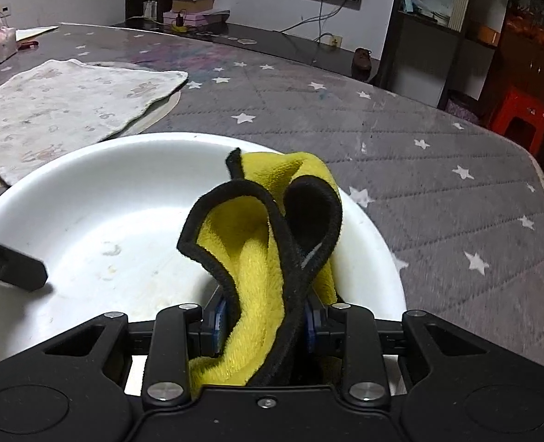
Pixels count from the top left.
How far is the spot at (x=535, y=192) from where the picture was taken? The camera is 31.7cm from the spot at (x=535, y=192).
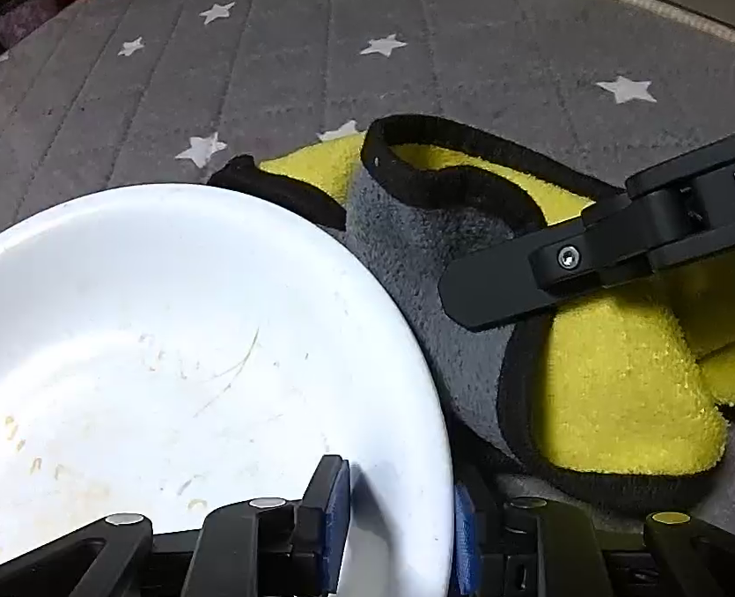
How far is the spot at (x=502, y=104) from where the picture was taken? The camera is 24.3cm from the spot at (x=502, y=104).
